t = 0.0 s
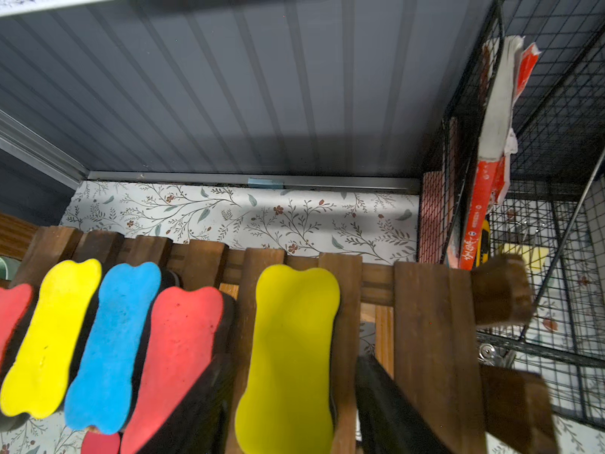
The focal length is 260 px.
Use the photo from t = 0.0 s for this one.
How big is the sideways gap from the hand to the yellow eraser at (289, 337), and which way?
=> Left by 0.3cm.
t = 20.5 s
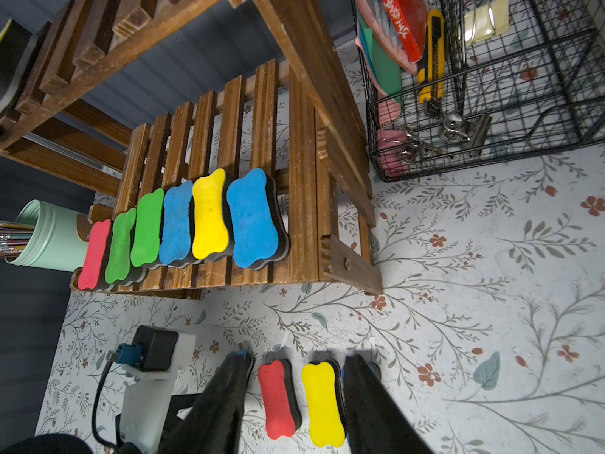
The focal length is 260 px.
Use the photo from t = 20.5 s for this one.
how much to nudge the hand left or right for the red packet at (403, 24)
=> Right by 11.8cm.
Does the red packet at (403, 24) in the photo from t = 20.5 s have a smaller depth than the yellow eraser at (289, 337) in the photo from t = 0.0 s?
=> No.
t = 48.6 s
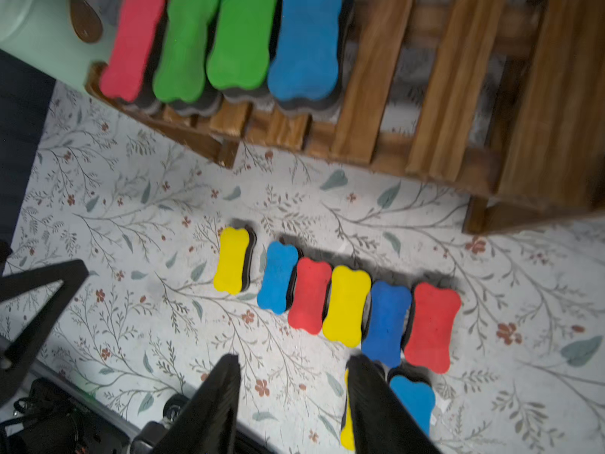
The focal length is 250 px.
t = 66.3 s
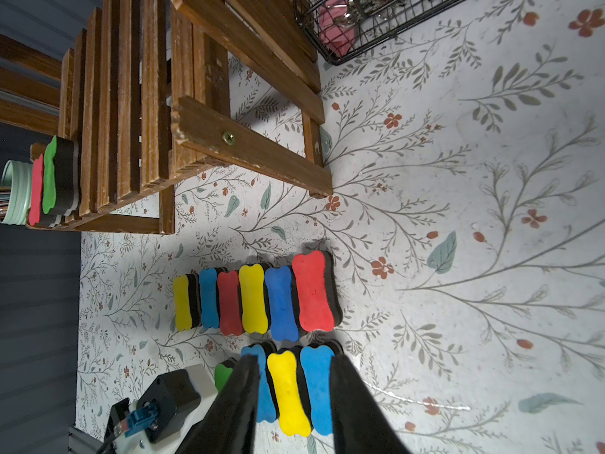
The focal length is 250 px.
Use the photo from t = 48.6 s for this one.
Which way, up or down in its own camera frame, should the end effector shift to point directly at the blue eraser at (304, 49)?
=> Up.
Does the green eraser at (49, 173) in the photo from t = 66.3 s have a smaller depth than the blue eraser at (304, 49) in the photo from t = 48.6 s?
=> No.
